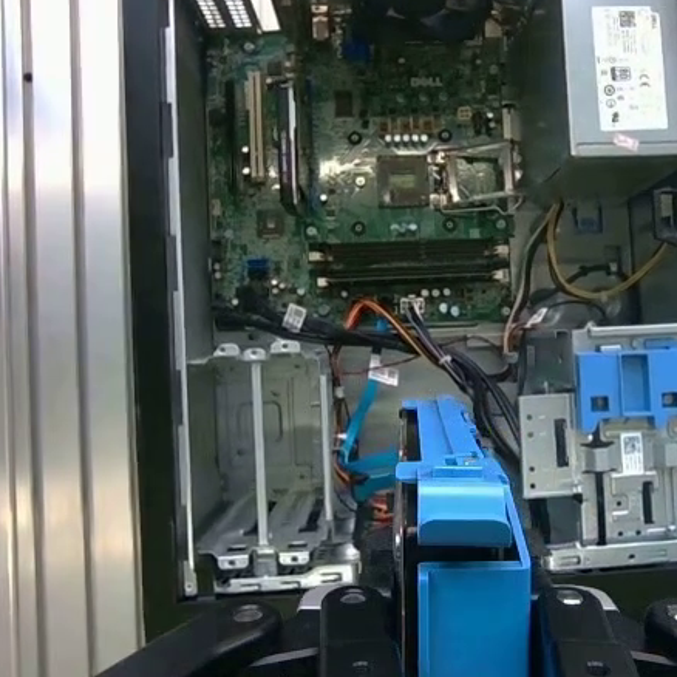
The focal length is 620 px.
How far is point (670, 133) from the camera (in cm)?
37.5
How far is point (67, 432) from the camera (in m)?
0.501
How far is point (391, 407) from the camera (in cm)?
51.9
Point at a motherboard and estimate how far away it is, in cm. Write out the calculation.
Position in the image: (364, 159)
Edge pixels: (209, 160), (513, 177)
Span in pixels = sqrt((513 - 209)^2 + (177 - 160)^2) = 304 px
Real span: about 24.6 cm
Distance = focal length * real span / span in pixels = 620 * 24.6 / 304 = 50.2 cm
